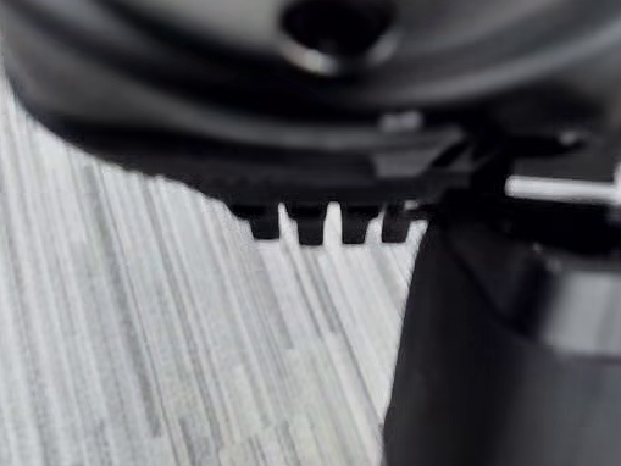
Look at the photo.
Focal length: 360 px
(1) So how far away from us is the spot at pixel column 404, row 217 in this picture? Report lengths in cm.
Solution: 7.8 centimetres.
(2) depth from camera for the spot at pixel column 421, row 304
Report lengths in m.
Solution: 0.061 metres.
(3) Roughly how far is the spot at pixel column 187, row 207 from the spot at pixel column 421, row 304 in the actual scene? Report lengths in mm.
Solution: 632 millimetres.
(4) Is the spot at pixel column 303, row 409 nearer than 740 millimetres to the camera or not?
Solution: Yes.
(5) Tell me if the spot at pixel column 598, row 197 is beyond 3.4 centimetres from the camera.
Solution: Yes.
